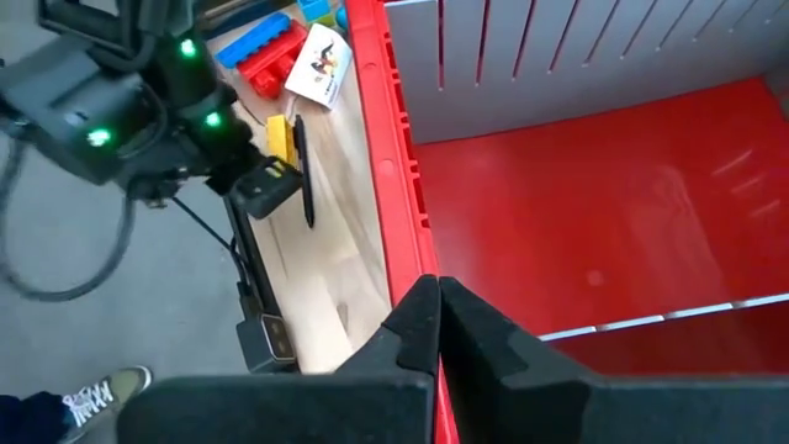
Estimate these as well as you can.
Please tell me how long the white card is. Measure in cm. A rough figure will do. Digits only.

8

Would a ruler show the white card as wider than 2 cm?

yes

What's the range from the camera to the red block (cm)? A rough figure will do. Digits only.

45

Could you tell me how far apart the white card @ [318, 62] and the red block @ [265, 56] really are (cm)? A rough figure will do. Digits only.

6

